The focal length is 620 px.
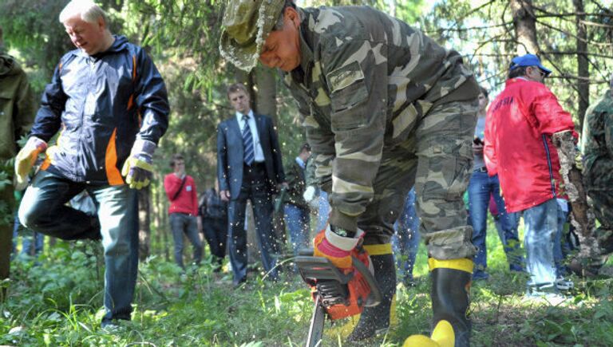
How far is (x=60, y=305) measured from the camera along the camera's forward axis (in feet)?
16.1

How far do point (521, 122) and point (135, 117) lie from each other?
298cm

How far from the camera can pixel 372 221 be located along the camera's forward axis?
140 inches

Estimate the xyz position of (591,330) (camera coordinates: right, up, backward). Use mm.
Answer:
(1518, -839, -3322)

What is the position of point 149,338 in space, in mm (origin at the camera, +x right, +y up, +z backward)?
(-883, -930, -3506)

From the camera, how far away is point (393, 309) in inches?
139

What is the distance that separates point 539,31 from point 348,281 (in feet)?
26.1

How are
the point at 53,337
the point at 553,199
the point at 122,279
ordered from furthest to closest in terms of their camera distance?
the point at 553,199 → the point at 122,279 → the point at 53,337

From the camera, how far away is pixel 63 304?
16.1ft

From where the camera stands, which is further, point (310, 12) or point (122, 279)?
point (122, 279)

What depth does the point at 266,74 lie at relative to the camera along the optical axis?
8984mm

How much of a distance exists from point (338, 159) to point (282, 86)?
8597 mm

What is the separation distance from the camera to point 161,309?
4.89 metres

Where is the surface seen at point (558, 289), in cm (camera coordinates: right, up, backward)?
(185, -85, -459)

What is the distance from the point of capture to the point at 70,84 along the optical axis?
4.16 meters

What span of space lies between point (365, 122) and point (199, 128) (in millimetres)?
10972

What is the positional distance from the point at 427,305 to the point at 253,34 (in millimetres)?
2047

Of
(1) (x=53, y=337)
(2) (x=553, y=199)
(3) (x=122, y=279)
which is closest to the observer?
(1) (x=53, y=337)

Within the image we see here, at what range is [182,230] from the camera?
10.6 meters

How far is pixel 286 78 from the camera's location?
3131mm

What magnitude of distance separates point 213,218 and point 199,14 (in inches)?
223

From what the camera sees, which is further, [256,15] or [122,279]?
[122,279]
